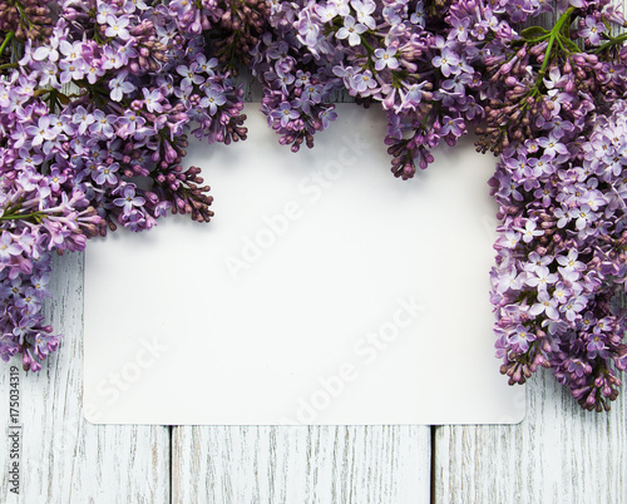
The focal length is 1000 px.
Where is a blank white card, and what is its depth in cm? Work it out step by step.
Pixel: (302, 292)
Endpoints: (84, 334), (490, 262)
Span in pixels = sqrt((490 - 84)**2 + (334 - 262)**2) = 412 px
True span ~ 20.5 cm
Depth = focal length * true span / span in pixels = 1000 * 20.5 / 412 = 49.8 cm
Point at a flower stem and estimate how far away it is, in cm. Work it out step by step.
Pixel: (552, 42)
Endpoints: (534, 87), (568, 8)
Span in pixels = sqrt((568 - 534)**2 + (87 - 8)**2) = 86 px
True span ~ 3.9 cm
Depth = focal length * true span / span in pixels = 1000 * 3.9 / 86 = 45.3 cm
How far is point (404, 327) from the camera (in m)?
0.500
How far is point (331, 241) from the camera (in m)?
0.500
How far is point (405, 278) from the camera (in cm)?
50.0
